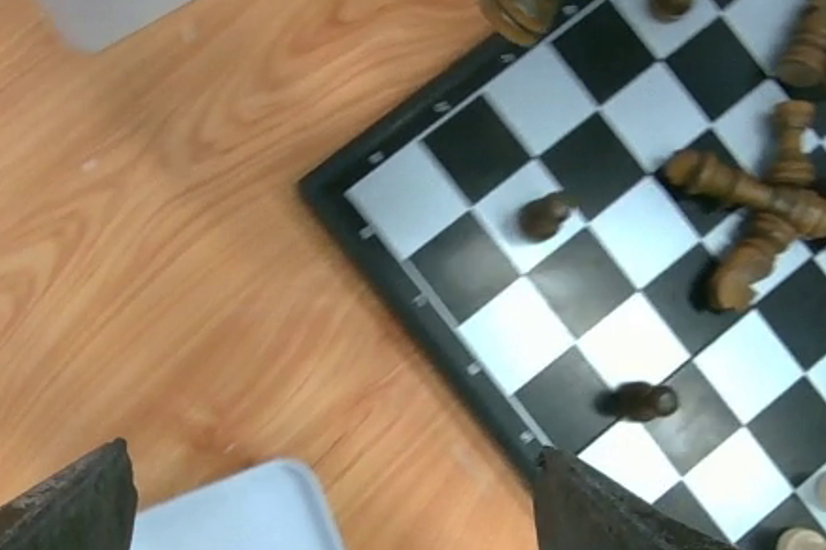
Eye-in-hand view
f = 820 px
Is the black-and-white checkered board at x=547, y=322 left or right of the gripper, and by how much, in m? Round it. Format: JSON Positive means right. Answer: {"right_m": 0.08}
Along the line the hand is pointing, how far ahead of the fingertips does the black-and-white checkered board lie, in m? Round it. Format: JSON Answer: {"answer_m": 0.12}
